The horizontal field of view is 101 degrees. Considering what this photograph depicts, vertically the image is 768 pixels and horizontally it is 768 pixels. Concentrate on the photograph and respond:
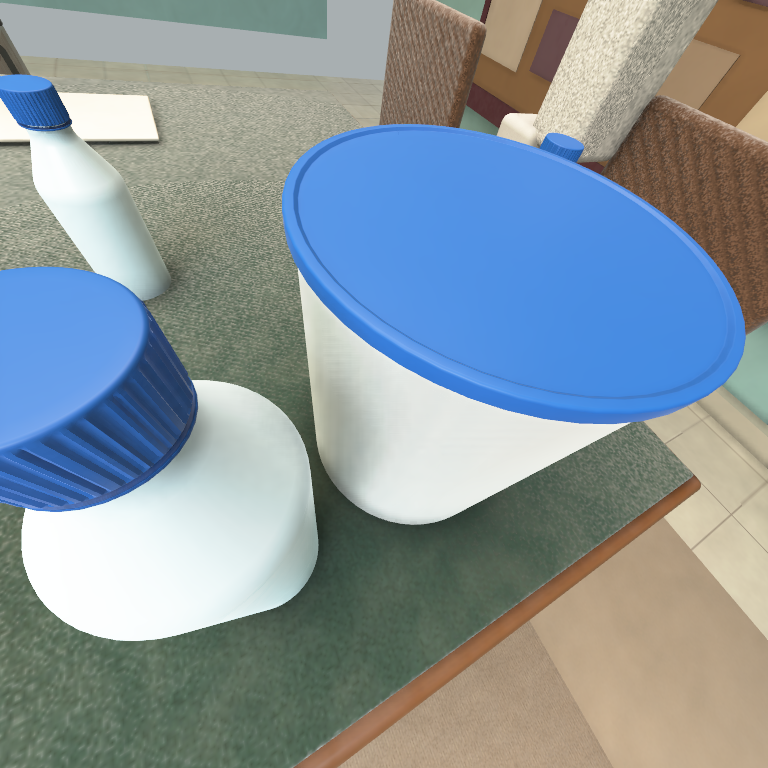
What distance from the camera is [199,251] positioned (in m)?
0.494

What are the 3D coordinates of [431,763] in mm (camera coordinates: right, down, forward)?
(112, 892, 740)

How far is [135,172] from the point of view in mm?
586

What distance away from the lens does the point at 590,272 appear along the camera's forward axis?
151 mm

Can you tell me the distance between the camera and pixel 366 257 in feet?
0.425

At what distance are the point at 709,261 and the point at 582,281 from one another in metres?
0.094

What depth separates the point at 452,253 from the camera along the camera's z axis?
141mm

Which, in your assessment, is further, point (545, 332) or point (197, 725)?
point (197, 725)

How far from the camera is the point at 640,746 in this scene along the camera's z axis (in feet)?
2.678

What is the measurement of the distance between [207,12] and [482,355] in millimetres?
6197

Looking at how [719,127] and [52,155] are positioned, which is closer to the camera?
[52,155]

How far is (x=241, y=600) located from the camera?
0.102 metres

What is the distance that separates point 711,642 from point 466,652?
1.302m

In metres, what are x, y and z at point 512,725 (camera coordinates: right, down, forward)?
(0.326, 0.865, 0.797)

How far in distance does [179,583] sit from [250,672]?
233mm

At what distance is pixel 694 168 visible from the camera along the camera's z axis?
622 millimetres

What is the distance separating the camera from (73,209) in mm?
320

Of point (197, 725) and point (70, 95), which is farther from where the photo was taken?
point (70, 95)

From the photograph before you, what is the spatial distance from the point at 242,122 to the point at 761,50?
1.806m

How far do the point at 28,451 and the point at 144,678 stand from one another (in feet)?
1.002

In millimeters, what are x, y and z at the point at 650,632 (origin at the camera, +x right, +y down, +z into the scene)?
(817, 762, 964)

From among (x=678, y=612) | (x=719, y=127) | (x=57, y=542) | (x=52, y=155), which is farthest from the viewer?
(x=678, y=612)

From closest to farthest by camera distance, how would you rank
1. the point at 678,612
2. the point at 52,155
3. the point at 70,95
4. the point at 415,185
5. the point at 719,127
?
1. the point at 415,185
2. the point at 52,155
3. the point at 719,127
4. the point at 70,95
5. the point at 678,612
